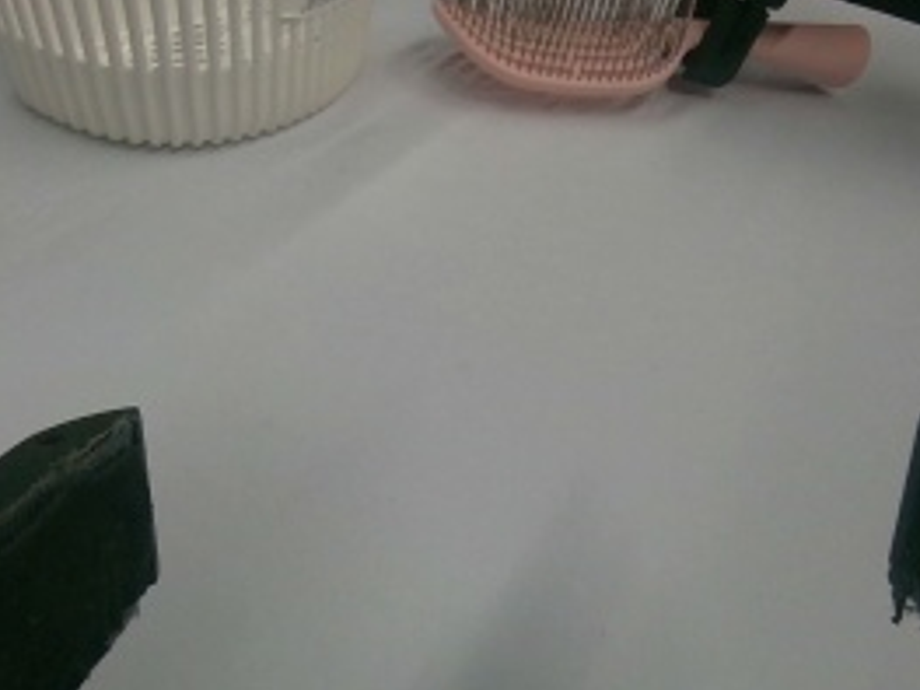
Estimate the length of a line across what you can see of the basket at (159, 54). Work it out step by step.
Actual size ≈ 13.1 cm
Edge pixels: (5, 56), (362, 56)
Size in the image = 362 − 5 = 357 px
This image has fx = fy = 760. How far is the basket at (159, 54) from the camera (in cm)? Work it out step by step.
Depth = focal length × actual size ÷ size in the image = 760 × 13.1 ÷ 357 = 27.9 cm
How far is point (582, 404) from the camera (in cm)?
22.6
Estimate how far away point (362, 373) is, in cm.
22.2
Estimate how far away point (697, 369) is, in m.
0.244
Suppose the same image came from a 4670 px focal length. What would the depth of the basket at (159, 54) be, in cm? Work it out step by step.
Depth = focal length × actual size ÷ size in the image = 4670 × 13.1 ÷ 357 = 171.4 cm
